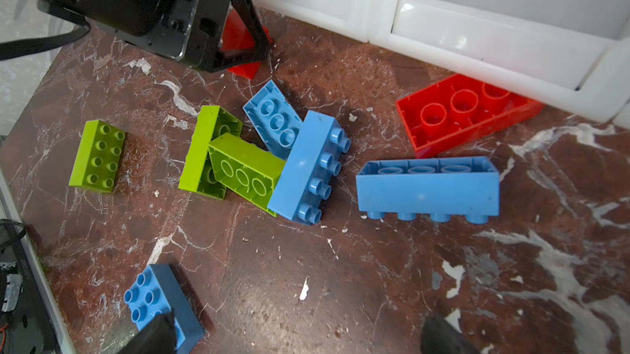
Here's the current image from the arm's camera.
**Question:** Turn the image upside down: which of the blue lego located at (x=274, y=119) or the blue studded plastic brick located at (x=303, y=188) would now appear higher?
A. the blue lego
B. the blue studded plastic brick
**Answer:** B.

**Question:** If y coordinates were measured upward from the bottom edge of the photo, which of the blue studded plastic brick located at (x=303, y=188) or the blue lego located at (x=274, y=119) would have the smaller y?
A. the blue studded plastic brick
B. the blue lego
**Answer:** A.

